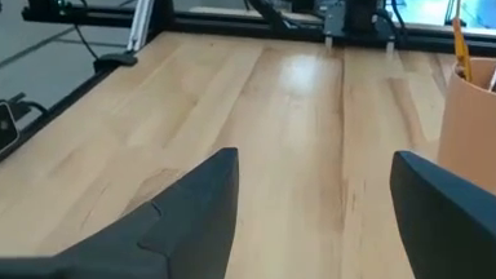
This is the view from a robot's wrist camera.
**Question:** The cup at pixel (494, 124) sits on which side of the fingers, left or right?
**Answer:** right

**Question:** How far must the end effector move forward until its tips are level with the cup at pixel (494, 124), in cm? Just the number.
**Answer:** 19.1

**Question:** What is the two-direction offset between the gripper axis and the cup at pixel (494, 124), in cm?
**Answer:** 14.5 right, 5.2 down

